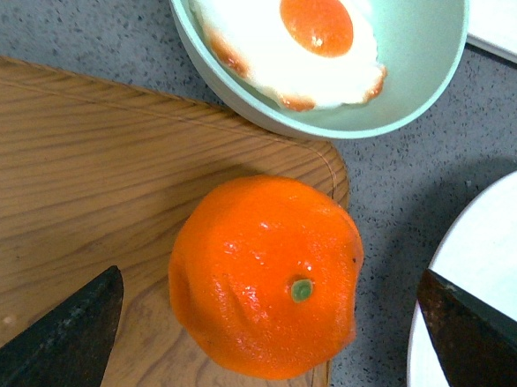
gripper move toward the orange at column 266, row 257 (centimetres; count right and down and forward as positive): [+0.0, -0.2, +0.8]
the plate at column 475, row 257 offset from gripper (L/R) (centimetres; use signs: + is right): +11.8
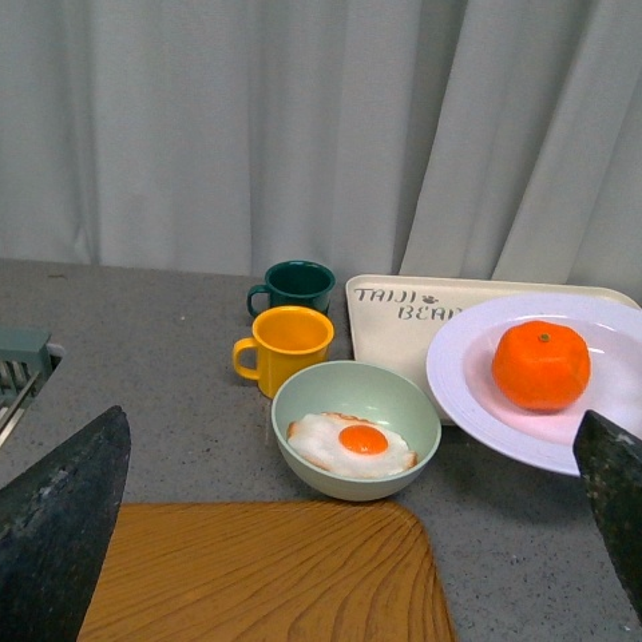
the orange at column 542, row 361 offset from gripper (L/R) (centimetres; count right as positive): +18.2
